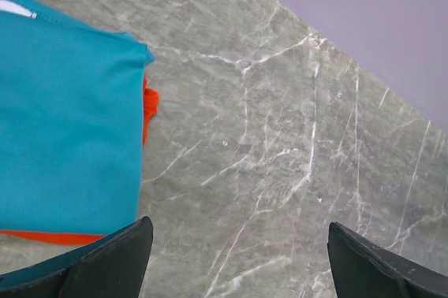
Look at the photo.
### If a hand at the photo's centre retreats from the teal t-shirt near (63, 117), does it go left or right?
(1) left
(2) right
2

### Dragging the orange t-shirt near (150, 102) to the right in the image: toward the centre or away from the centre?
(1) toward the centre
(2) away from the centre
1

